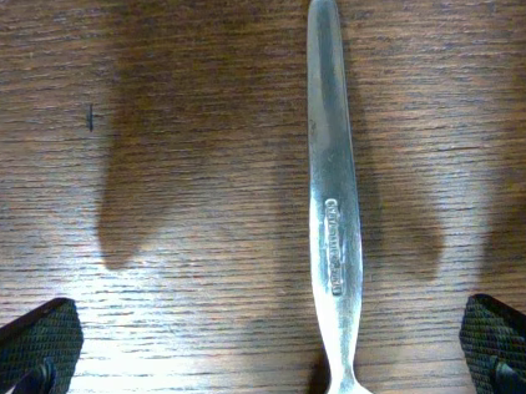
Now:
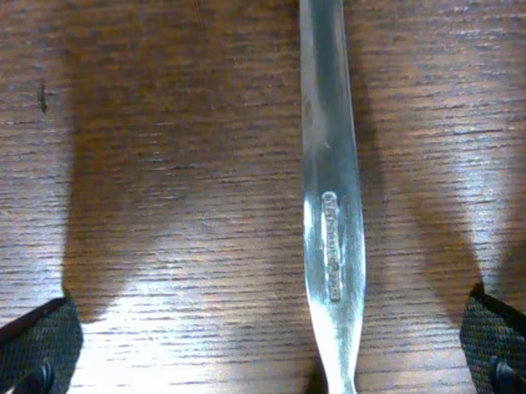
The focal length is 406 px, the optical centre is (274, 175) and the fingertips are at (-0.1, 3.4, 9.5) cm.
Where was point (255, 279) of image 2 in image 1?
[266, 276]
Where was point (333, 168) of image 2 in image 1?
[334, 179]
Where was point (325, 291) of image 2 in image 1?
[328, 285]
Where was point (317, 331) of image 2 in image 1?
[321, 324]
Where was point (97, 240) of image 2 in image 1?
[130, 241]
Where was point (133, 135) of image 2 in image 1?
[166, 150]
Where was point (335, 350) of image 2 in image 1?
[337, 339]
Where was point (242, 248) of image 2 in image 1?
[255, 249]
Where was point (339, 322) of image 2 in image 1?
[340, 313]
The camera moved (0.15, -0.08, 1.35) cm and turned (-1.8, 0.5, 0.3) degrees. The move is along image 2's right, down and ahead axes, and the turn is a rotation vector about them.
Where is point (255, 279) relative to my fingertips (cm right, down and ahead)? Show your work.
Match in image 1: (266, 276)
Lens distortion: small, but there's too little parallax to triangulate reliably
Estimated depth: about 9.2 cm
Right of the camera = (x - centre x) * depth / focal length = (255 - 274) * 9.2 / 406 = -0.4 cm
Down from the camera = (y - centre y) * depth / focal length = (279 - 175) * 9.2 / 406 = 2.4 cm
Offset = (right, down, depth) - fingertips = (-0.4, 2.4, 9.2) - (-0.1, 3.4, 9.5) = (-0.3, -1.0, -0.3) cm
Would closing now pinch that exact spot? maybe
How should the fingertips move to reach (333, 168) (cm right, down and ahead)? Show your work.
Match in image 1: (334, 179)
Lens distortion: small
Corrected for the turn = (334, 179) rotated by (1.8, -0.5, -0.3) degrees = (330, 166)
Shift in x = 330 - 333 = -3 px, too small to triangulate
Estimated depth: about 7.5 cm
Right of the camera = (x - centre x) * depth / focal length = (333 - 274) * 7.5 / 406 = 1.1 cm
Down from the camera = (y - centre y) * depth / focal length = (168 - 175) * 7.5 / 406 = -0.1 cm
Offset = (right, down, depth) - fingertips = (1.1, -0.1, 7.5) - (-0.1, 3.4, 9.5) = (1.2, -3.5, -2.0) cm
Would closing now pinch that exact spot? no
